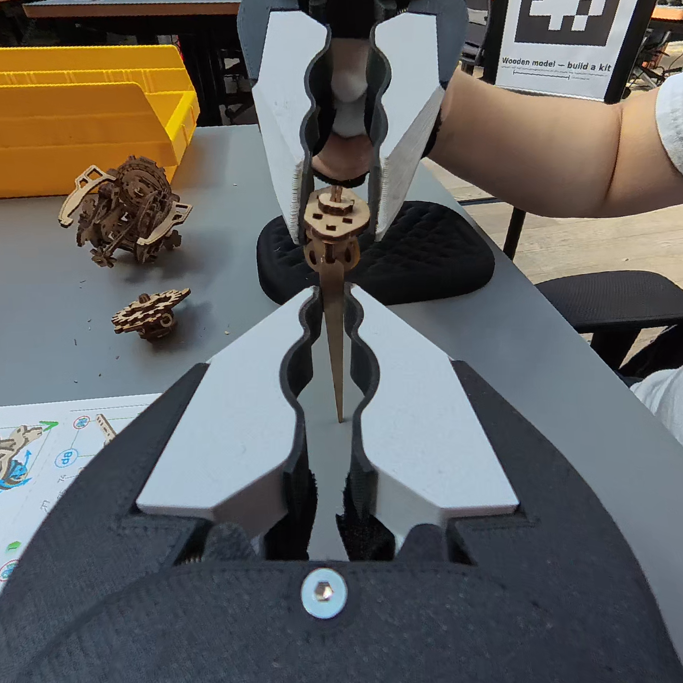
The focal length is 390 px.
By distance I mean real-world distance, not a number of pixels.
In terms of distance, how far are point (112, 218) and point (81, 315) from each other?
0.263 ft

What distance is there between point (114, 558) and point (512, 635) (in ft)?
0.18

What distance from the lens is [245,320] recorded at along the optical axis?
0.27m

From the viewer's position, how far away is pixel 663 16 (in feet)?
5.44

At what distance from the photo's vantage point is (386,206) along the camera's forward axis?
12.9 cm

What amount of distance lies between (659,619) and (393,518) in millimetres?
38

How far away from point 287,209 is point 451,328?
16.5 cm

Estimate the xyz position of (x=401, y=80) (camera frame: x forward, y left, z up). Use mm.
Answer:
(139, -22, 97)

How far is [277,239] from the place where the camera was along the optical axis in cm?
30.8

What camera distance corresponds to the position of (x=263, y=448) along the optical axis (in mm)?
75

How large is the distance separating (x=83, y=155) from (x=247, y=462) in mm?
430

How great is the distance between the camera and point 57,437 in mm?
201

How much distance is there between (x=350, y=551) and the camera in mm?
167

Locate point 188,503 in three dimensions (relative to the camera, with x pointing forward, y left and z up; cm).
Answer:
(6.6, 2.6, -2.7)

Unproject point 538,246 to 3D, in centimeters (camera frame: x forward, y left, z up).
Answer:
(171.3, -86.9, 42.6)

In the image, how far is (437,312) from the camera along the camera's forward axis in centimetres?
27.5

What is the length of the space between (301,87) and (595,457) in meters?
0.22

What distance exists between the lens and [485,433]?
7.8cm
